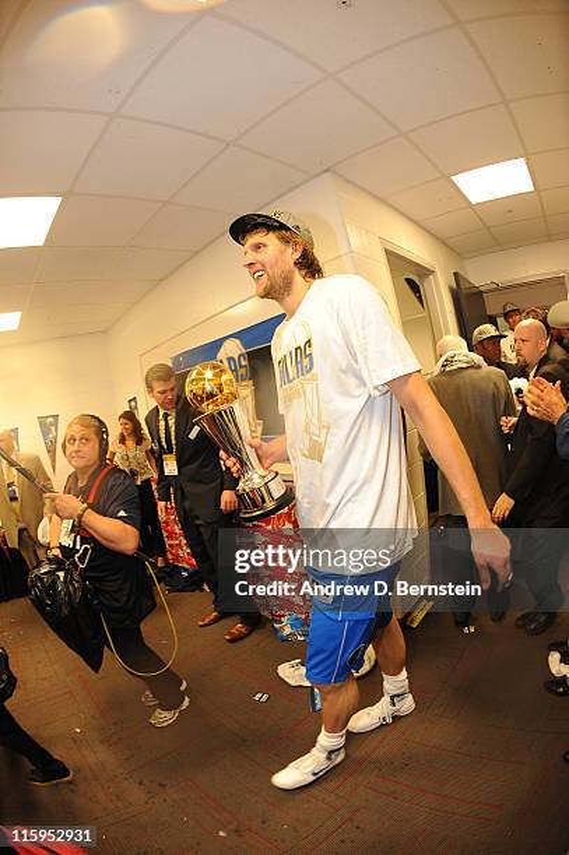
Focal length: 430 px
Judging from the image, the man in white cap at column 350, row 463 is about 1.81 m long.
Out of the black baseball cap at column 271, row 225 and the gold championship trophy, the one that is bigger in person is the gold championship trophy.
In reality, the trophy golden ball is 0.18 m wide.
